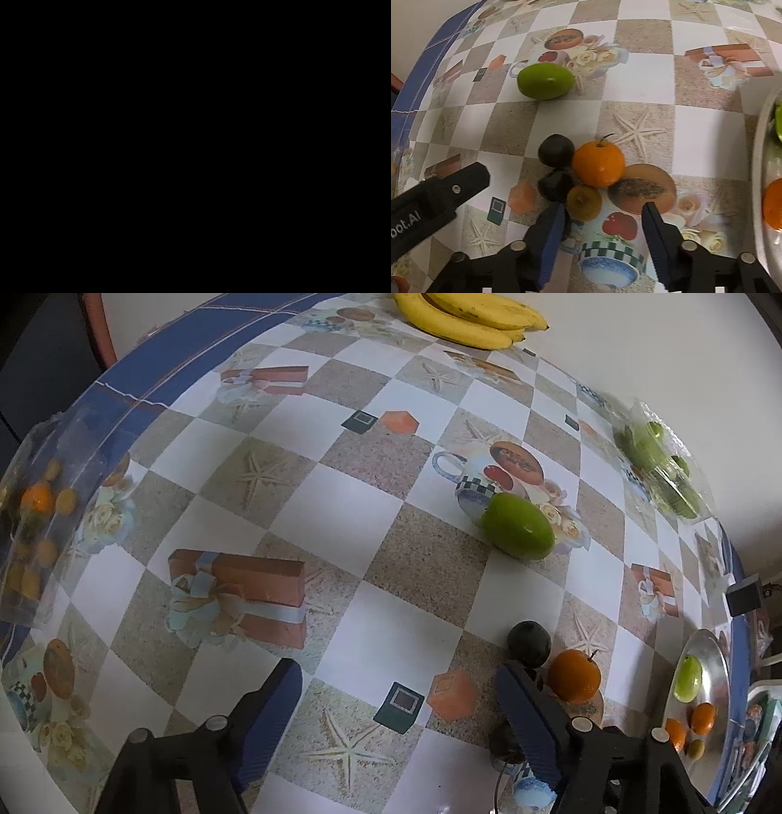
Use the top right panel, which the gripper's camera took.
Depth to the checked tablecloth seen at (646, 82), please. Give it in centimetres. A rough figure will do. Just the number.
18
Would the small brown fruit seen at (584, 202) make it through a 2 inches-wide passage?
yes
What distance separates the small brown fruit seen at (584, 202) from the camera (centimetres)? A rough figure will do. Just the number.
14
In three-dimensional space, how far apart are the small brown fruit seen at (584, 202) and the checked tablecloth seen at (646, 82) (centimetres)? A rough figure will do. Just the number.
12
